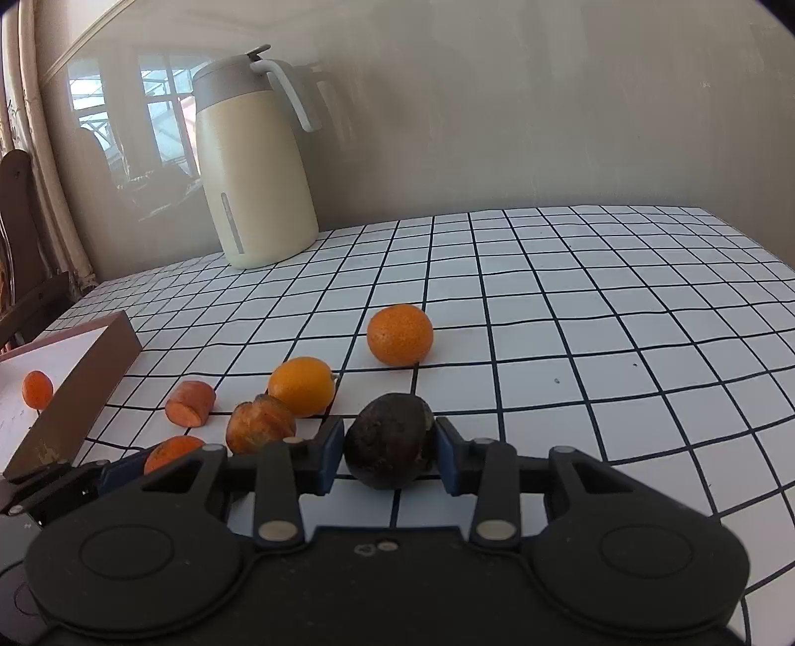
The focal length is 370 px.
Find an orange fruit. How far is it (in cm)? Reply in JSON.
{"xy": [401, 330], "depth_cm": 21.0}
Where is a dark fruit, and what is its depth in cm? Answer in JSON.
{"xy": [390, 445], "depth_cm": 12.6}
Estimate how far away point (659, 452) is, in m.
0.132
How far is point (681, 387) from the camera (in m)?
0.158
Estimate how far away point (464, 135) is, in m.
0.437
